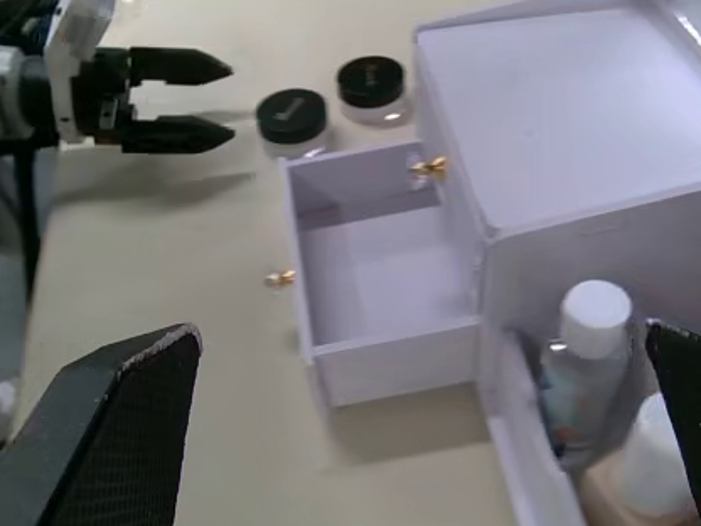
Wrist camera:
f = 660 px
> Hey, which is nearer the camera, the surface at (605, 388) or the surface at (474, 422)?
Closer: the surface at (605, 388)
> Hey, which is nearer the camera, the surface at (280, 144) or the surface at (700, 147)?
Closer: the surface at (700, 147)
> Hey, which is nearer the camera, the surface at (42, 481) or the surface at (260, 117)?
Closer: the surface at (42, 481)
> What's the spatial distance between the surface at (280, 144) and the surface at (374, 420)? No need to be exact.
Estimated: 24 centimeters.
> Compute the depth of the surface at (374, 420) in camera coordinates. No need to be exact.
I'd estimate 35 centimeters.
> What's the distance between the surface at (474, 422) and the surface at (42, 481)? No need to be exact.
Roughly 31 centimeters.
